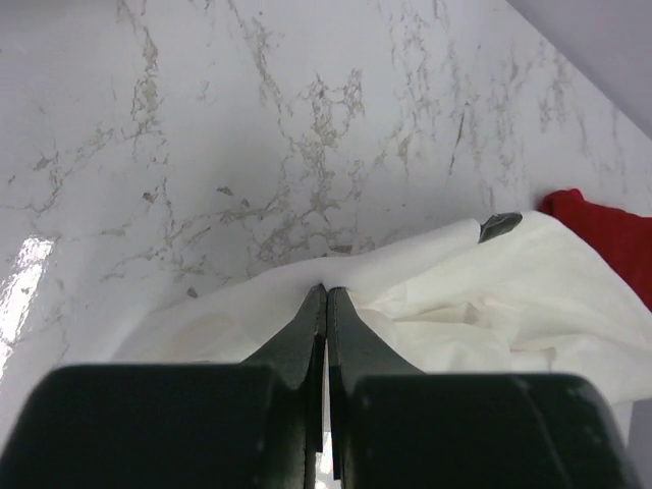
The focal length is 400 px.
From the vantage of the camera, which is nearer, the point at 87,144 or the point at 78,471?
the point at 78,471

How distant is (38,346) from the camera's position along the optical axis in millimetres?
279

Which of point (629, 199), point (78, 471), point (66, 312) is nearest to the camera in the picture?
point (78, 471)

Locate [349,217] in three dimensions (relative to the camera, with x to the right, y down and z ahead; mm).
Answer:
(18, -29, 406)

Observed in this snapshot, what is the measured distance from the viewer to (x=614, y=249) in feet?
1.85

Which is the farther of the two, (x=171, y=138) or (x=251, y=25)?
(x=251, y=25)

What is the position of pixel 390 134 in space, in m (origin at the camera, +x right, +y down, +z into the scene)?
(0.064, -0.121, 0.434)

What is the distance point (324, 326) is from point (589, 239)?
1.857ft

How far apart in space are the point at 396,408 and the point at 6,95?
0.35m

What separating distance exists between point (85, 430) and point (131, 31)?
36.4cm

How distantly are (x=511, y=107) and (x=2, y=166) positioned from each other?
553mm

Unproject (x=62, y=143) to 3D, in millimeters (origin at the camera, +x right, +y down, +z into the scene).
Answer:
(-197, -75, 289)

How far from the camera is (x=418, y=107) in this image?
0.45 metres

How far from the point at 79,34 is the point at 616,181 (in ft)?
2.50

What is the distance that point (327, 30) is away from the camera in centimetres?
39.8

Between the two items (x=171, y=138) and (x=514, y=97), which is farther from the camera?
(x=514, y=97)

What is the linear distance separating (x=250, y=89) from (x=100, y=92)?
12.0cm

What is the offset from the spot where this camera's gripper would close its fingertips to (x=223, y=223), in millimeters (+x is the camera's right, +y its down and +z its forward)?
(-92, -38, 195)

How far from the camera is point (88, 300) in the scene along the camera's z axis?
294 mm

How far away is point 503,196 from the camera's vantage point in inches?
20.53

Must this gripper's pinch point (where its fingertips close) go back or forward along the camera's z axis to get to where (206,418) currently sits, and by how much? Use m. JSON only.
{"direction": "back", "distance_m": 0.118}

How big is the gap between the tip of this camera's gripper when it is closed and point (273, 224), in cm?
22.6

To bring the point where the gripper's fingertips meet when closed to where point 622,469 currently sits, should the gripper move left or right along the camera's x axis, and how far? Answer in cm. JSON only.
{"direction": "right", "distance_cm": 2.3}

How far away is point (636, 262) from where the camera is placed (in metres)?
0.58

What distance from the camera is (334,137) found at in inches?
15.74

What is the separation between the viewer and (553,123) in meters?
0.58

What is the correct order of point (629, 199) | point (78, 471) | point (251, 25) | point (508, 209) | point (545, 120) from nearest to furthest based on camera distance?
point (78, 471) → point (251, 25) → point (508, 209) → point (545, 120) → point (629, 199)
